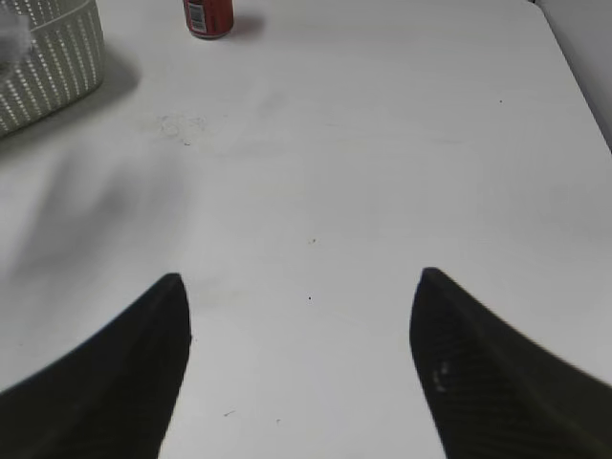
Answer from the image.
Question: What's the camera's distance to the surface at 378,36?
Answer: Depth: 57.6 centimeters.

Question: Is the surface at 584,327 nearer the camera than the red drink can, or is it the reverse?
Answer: The surface at 584,327 is nearer the lens.

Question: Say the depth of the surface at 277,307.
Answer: I'd estimate 35.0 centimeters.

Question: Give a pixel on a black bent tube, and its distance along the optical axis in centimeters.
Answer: I don't see the black bent tube anywhere in the frame.

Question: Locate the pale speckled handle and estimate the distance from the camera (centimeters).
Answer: I don't see any pale speckled handle in this image.

